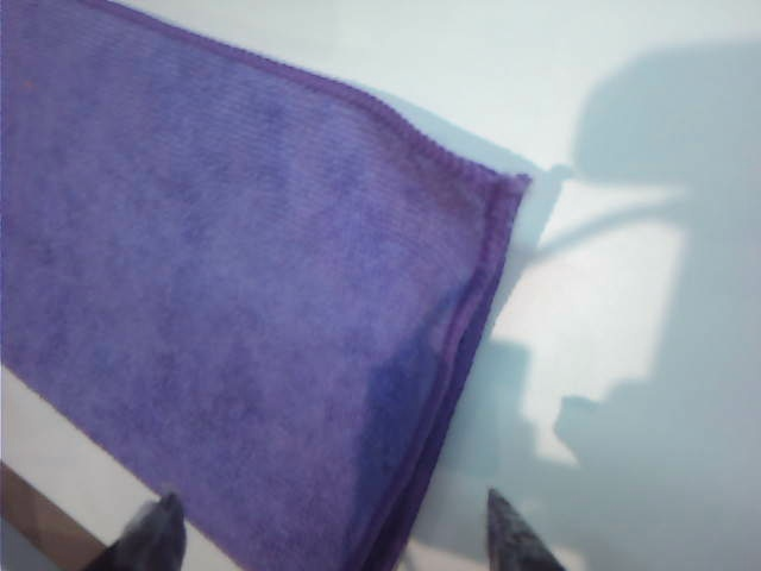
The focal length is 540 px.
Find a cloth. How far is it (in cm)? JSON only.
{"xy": [252, 268], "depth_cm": 16.8}
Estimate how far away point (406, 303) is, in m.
0.147
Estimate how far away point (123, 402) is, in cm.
19.7
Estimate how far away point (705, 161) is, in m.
0.119
